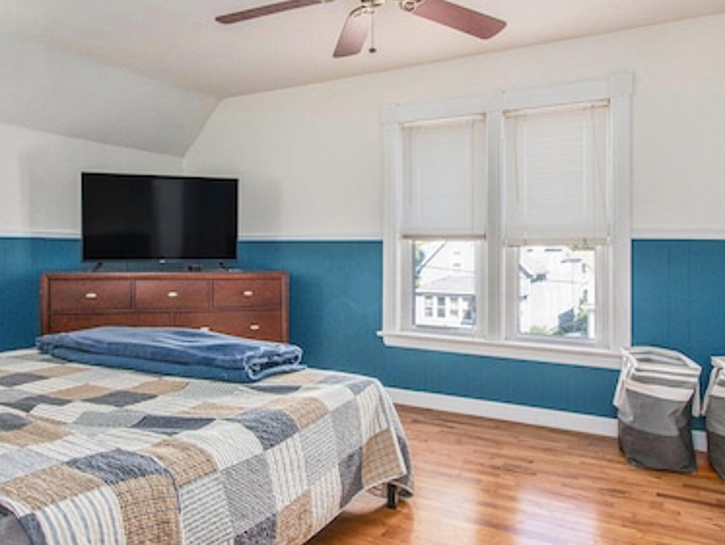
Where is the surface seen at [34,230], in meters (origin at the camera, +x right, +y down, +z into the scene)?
(-2.42, -0.31, 4.43)

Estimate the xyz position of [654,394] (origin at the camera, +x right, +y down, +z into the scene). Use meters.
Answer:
(1.49, 0.62, 3.15)

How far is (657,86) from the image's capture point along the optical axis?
3.47m

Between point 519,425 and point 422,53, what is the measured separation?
2482 millimetres

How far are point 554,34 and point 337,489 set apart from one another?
113 inches

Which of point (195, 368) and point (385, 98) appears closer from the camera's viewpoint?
point (195, 368)

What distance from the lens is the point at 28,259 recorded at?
441 centimetres

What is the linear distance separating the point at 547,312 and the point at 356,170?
171cm

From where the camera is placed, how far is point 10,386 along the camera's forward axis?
88.3 inches

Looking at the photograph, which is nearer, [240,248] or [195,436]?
[195,436]

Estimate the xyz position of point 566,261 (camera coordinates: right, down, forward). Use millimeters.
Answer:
(1289, -71, 3854)

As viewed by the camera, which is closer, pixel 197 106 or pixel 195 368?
pixel 195 368

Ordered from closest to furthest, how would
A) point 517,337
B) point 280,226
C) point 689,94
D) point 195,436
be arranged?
point 195,436
point 689,94
point 517,337
point 280,226

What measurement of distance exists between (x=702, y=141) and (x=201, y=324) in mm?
3420

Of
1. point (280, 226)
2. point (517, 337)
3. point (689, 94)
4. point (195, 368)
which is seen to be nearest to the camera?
point (195, 368)

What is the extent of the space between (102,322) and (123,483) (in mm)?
3039

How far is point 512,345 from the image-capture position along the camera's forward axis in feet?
12.9

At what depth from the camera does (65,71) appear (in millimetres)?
3992

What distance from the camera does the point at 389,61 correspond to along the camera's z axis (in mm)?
4140

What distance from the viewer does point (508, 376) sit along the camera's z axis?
399cm

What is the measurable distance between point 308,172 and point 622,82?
2327 millimetres

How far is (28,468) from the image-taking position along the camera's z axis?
144 centimetres

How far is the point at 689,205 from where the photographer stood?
11.3 ft
